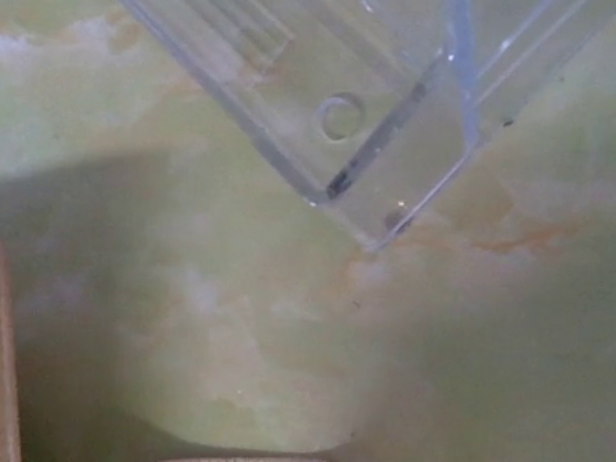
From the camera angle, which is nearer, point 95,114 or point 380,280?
point 380,280

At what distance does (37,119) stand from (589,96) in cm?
10.2

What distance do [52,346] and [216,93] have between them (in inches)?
2.34

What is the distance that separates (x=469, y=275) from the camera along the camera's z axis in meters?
0.09

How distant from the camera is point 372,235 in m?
0.10

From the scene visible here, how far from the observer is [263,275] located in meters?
0.10

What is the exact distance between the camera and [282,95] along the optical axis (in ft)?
0.35

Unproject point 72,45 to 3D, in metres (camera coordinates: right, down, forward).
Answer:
(-0.046, -0.036, 0.124)

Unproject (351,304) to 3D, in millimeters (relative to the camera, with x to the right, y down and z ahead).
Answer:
(7, 12, 98)

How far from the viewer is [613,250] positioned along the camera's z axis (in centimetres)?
8.4

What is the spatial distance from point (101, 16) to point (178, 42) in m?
0.02

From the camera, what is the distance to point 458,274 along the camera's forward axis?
92 mm

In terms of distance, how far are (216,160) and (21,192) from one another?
0.152 feet

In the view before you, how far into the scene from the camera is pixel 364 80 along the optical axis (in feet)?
0.33

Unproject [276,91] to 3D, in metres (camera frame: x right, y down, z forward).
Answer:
(-0.005, -0.023, 0.106)

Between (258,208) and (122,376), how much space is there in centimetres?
4.2

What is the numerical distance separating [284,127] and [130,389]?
5.6cm

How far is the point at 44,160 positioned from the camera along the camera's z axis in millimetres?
126

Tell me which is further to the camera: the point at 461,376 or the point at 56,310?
the point at 56,310

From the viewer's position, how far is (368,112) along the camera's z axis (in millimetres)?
99

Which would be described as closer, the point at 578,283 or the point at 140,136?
the point at 578,283
